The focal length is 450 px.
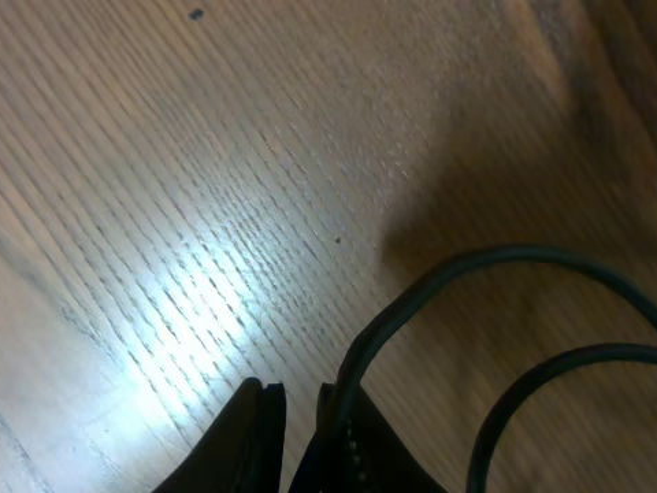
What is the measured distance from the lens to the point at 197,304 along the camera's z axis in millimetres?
165

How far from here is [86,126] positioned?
0.16 m

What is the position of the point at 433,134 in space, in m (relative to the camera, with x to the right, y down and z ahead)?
(0.034, -0.036, 0.146)

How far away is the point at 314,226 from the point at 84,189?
8.8 centimetres

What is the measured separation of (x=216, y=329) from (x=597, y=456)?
0.469 ft

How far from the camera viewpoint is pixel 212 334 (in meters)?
0.17

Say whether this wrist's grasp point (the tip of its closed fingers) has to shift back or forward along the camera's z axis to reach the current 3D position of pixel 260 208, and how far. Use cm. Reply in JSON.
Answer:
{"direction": "forward", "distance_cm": 6.1}

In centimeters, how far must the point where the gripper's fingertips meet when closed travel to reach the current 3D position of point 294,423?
8.3

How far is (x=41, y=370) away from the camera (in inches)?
7.01

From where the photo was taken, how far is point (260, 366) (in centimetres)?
16.7

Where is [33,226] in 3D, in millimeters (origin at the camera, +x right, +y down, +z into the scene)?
(-115, -8, 166)

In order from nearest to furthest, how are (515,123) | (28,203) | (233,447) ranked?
(233,447) < (515,123) < (28,203)

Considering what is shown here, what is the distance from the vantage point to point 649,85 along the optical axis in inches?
5.43

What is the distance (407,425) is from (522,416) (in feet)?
0.13

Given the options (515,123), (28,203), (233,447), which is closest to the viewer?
(233,447)

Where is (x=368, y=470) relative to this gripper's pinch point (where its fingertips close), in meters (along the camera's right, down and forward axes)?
(0.012, -0.003, -0.034)

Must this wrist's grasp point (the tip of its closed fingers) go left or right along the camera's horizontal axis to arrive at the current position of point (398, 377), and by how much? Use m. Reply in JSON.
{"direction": "right", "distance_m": 0.032}

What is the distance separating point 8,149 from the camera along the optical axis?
161 mm

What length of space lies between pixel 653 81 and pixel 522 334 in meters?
0.09

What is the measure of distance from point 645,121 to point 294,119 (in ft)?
0.35

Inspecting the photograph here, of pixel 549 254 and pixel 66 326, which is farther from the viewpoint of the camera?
pixel 66 326

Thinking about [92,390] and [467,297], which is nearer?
[467,297]

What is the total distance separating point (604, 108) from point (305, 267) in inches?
4.19

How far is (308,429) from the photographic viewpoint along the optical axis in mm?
170

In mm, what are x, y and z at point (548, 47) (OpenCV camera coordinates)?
(66, -61, 138)

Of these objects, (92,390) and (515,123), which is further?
(92,390)

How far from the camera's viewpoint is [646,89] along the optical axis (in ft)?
0.45
